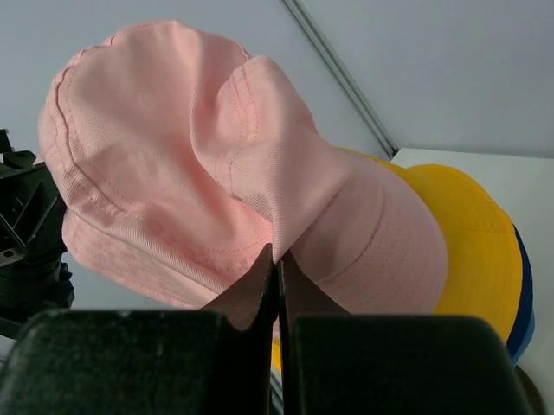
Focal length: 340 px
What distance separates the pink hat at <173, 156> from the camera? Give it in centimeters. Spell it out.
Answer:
Eighteen centimetres.
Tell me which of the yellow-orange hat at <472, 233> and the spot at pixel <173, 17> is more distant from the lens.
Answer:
The spot at pixel <173, 17>.
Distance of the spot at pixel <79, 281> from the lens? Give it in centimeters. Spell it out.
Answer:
Seventy-three centimetres.
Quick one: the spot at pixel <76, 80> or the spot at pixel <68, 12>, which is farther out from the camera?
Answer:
The spot at pixel <68, 12>.
